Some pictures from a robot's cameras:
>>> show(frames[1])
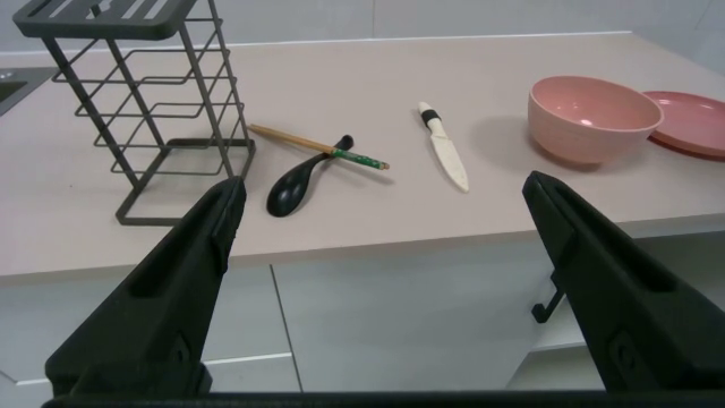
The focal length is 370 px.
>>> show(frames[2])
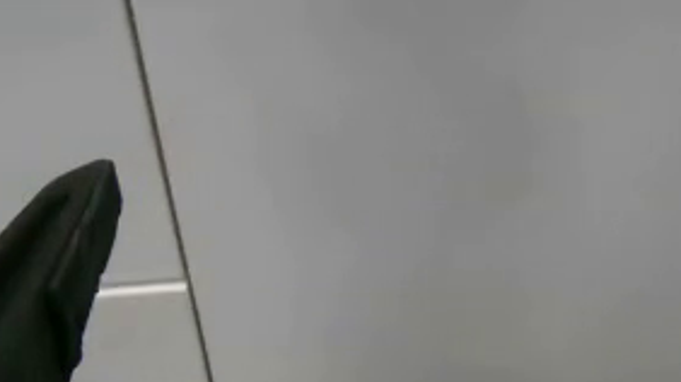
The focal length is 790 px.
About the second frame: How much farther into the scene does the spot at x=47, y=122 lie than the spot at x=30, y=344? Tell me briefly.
233 millimeters.
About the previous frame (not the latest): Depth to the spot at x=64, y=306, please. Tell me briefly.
Somewhere near 401 millimeters.
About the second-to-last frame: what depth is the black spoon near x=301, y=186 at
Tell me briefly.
402 millimeters.
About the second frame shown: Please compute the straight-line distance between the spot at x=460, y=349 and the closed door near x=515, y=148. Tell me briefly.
140 millimeters or so.
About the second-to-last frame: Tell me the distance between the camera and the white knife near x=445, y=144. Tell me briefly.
Approximately 485 millimeters.
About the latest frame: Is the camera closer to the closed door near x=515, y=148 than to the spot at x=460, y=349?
yes
